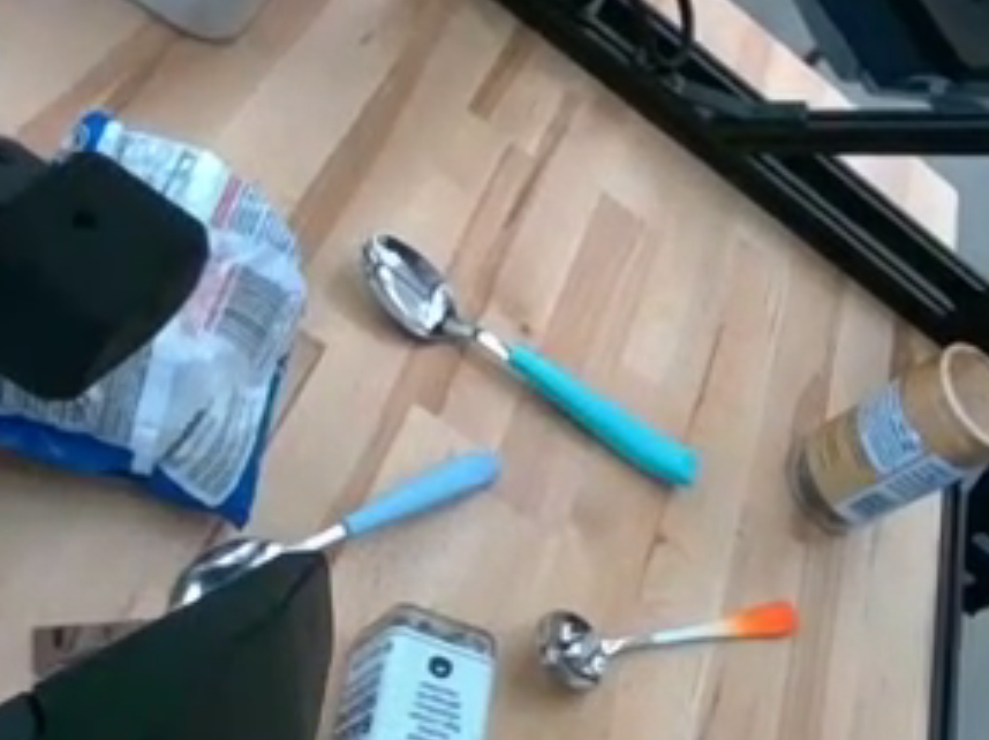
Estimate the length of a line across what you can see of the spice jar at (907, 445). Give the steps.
Physical size ≈ 5.7 cm
Edge pixels: (878, 395), (935, 494)
Size in pixels = √((935 - 878)² + (494 - 395)²) = 114 px
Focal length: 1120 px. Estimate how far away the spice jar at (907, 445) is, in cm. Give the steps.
Distance from the camera = focal length · physical size / size in pixels = 1120 · 5.7 / 114 = 56.0 cm
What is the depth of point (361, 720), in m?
0.379
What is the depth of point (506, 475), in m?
0.500
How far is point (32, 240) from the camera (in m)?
0.254
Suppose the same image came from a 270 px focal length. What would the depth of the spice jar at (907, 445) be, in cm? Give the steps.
Distance from the camera = focal length · physical size / size in pixels = 270 · 5.7 / 114 = 13.5 cm
